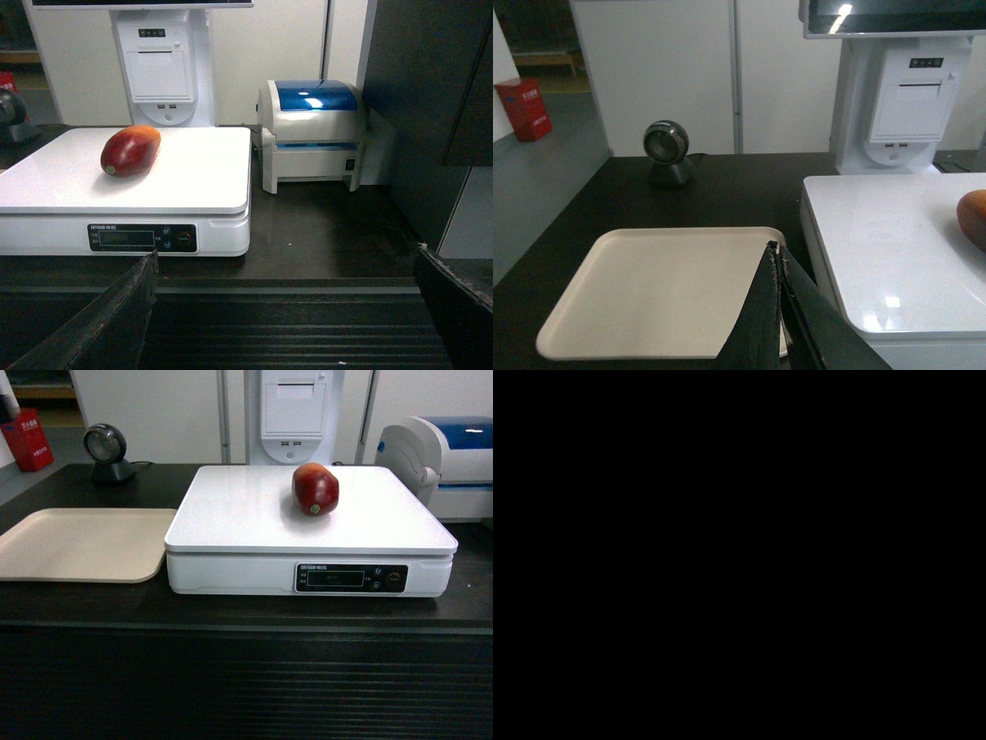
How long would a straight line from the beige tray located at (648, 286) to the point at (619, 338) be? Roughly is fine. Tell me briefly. Roughly 80 millimeters in a straight line.
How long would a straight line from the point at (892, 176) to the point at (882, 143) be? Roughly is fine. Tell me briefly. Roughly 60 millimeters in a straight line.
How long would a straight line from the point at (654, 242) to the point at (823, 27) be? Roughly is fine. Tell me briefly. Roughly 398 millimeters in a straight line.
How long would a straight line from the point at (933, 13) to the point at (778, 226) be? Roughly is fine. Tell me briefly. Roughly 368 millimeters in a straight line.
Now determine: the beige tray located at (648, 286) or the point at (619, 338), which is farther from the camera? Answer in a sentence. The beige tray located at (648, 286) is further away.
